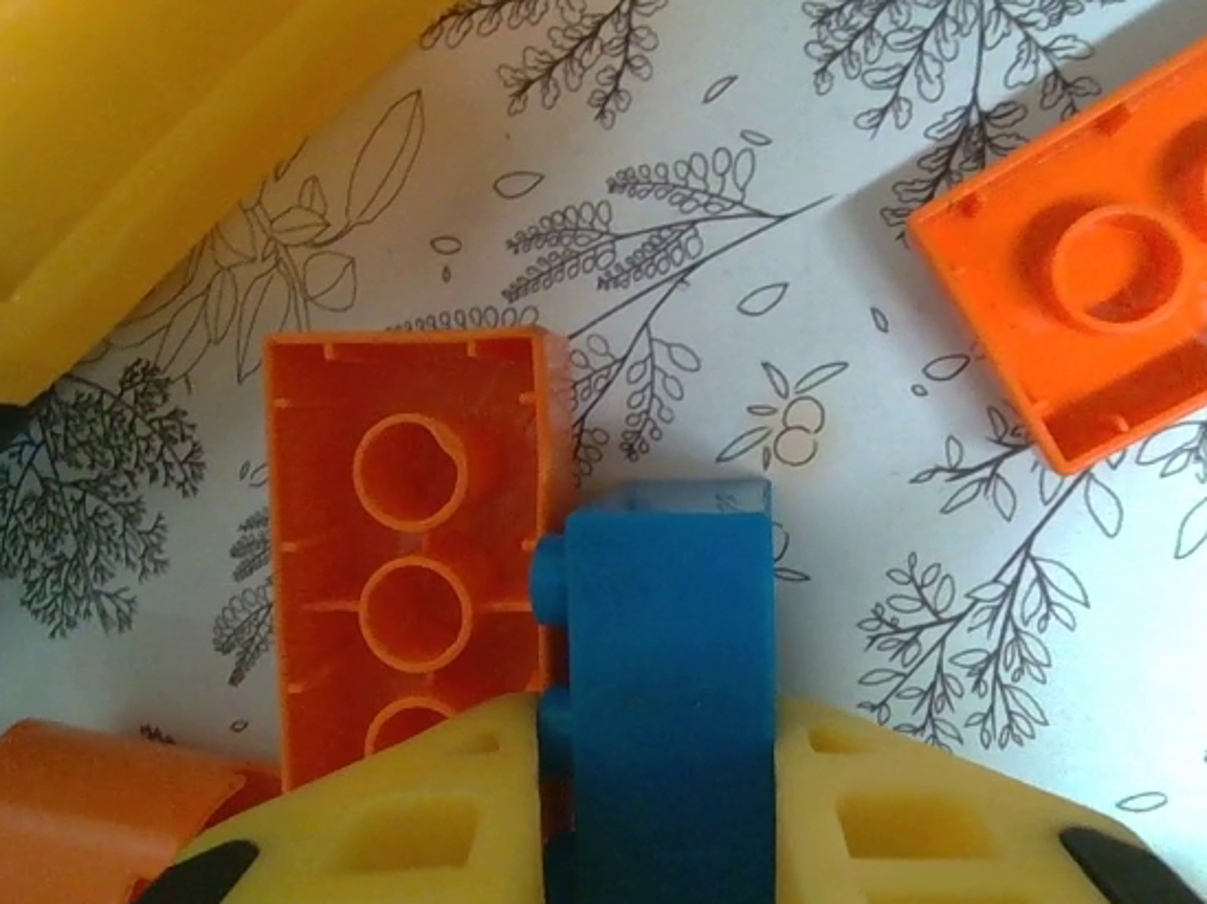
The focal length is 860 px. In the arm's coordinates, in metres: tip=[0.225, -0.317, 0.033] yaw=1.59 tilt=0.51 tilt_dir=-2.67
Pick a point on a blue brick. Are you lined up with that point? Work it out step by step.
Blue brick: pixel (667, 603)
Where the gripper would land: (657, 741)
Offset right in the picture ≈ 0.004 m
Offset up in the picture ≈ 0.018 m
Picture right, in the arm's axes = (cos(yaw), sin(yaw)) = (cos(1.59), sin(1.59)) = (-0.019, 1.000)
Picture up, in the arm's axes = (-sin(yaw), cos(yaw)) = (-1.000, -0.019)
Move = offset right * picture right + offset up * picture up = 0.004 * (-0.019, 1.000) + 0.018 * (-1.000, -0.019) = (-0.018, 0.004) m
Goal = tip + move = (0.225, -0.317) + (-0.018, 0.004) = (0.207, -0.313) m
Length of the move = sqrt((-0.018)^2 + 0.004^2) = 0.018 m
Lined up (within 0.02 m)? 0.018 < 0.02, so yes
